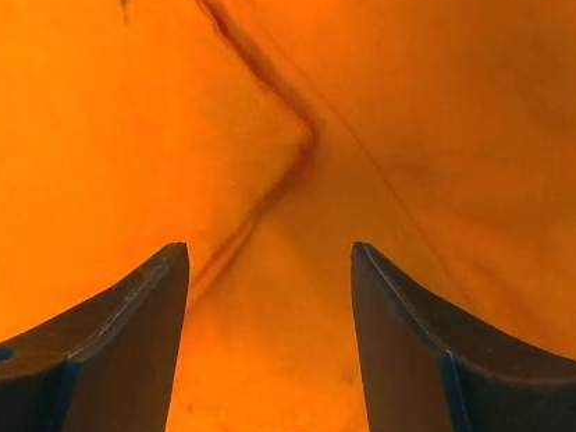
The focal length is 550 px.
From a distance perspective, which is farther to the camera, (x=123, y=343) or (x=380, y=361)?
(x=380, y=361)

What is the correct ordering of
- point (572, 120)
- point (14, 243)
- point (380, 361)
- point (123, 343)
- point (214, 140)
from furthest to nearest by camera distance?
1. point (14, 243)
2. point (214, 140)
3. point (572, 120)
4. point (380, 361)
5. point (123, 343)

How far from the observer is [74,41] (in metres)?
0.183

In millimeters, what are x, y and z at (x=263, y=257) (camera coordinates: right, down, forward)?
(-8, 14, 188)

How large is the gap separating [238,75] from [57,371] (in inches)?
4.59

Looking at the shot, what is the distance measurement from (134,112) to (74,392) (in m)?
0.135

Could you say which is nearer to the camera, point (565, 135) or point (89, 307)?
point (89, 307)

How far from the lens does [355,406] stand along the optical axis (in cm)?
20.3

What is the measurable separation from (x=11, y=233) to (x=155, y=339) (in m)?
0.157

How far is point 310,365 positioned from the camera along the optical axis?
200 millimetres

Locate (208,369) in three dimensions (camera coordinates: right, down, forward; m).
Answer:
(-0.032, 0.061, 0.220)

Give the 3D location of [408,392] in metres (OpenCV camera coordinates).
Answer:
(0.019, 0.028, 0.088)

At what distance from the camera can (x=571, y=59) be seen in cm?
13.4

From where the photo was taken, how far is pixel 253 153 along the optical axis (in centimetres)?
17.2

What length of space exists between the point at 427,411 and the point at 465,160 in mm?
92

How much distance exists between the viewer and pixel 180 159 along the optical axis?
184 millimetres

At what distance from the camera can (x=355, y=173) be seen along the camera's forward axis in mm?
165

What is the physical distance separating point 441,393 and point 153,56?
142 millimetres

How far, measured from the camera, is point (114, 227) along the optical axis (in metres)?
0.210

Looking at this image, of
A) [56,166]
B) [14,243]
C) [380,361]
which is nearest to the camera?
[380,361]

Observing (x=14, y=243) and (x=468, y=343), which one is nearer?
(x=468, y=343)

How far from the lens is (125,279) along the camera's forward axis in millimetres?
113

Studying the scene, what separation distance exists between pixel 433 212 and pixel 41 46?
0.147 metres
